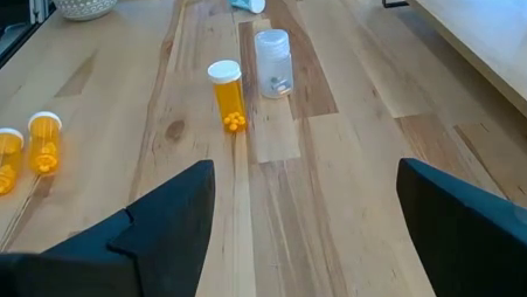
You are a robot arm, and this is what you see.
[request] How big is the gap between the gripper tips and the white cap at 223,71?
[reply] Something like 0.214 meters.
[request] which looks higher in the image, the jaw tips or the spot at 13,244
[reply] In the image, the jaw tips appear higher than the spot at 13,244.
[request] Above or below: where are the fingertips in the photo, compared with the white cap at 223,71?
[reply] In the photo, the fingertips are below the white cap at 223,71.
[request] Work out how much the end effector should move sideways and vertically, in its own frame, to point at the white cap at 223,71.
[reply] It's 0.054 meters left and 0.025 meters down.
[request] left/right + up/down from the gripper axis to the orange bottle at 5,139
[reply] Go 0.251 meters left and 0.086 meters down.
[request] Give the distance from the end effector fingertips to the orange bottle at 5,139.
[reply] Something like 0.335 meters.
